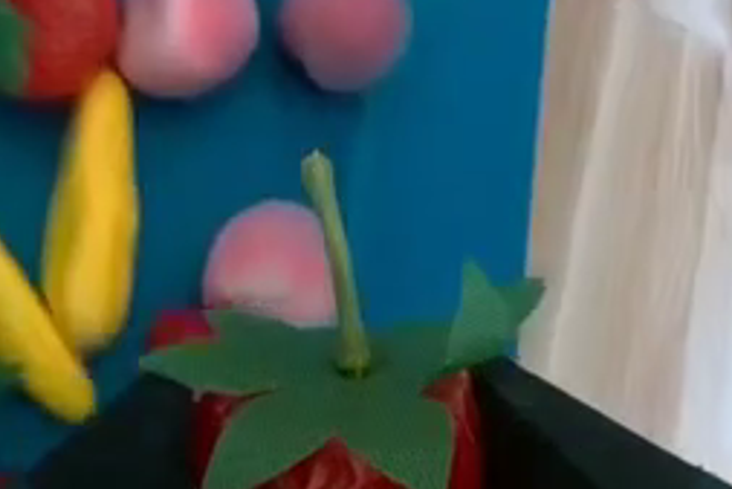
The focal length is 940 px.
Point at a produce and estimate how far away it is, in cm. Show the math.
Pixel: (94, 224)
Edges: (79, 351), (105, 75)
Size in the image = √((105 - 79)² + (351 - 75)²) = 277 px
Real size ≈ 6.2 cm
Depth = focal length × real size / size in the image = 940 × 6.2 / 277 = 21.0 cm
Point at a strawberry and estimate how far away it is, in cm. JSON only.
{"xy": [30, 13], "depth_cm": 18.8}
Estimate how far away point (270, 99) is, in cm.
23.7
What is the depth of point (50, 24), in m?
0.190
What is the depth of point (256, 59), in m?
0.239
